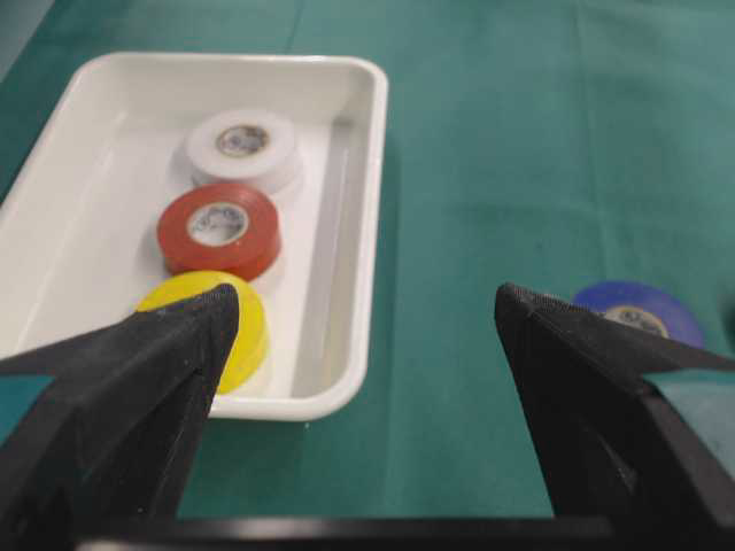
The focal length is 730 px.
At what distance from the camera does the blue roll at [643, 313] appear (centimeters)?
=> I'd estimate 40.7 cm.
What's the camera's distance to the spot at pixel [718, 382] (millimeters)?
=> Estimated at 99 mm.
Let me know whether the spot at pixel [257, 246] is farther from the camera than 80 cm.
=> No
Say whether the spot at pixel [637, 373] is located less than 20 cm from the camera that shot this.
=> Yes
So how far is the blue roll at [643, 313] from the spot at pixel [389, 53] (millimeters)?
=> About 306 mm, straight-line.
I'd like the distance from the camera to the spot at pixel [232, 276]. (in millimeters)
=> Its depth is about 418 mm.
